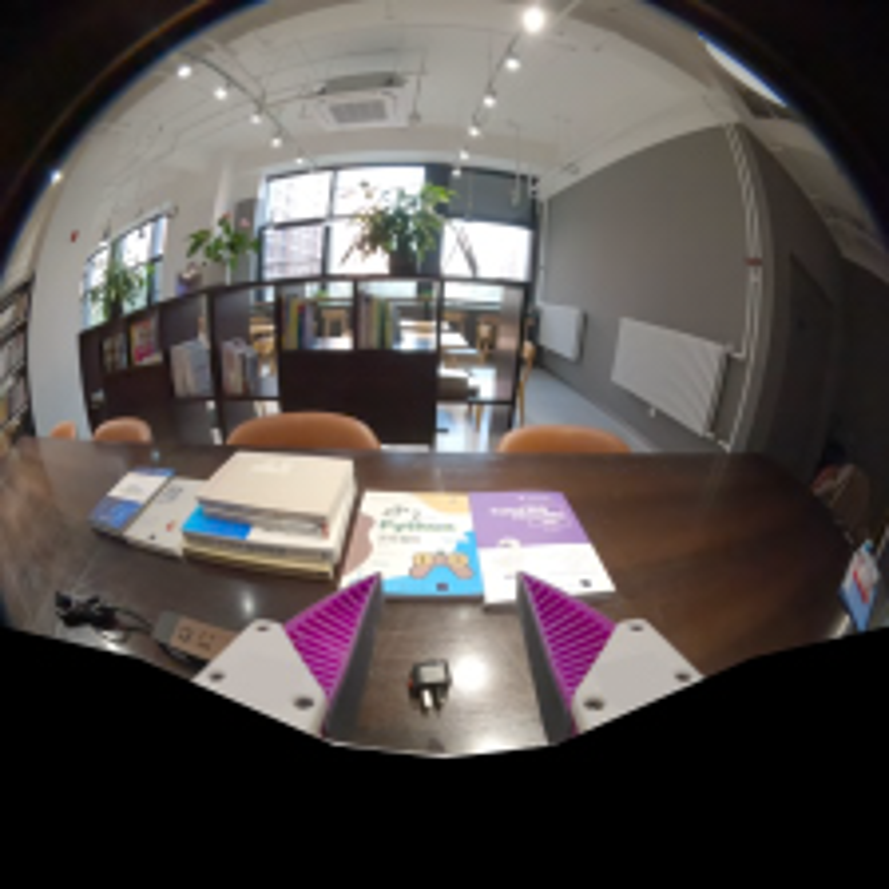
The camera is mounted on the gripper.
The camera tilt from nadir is 65°.
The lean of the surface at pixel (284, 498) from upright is 87°.
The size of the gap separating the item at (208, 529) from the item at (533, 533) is 19.4 centimeters.
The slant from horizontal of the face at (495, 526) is 1°.
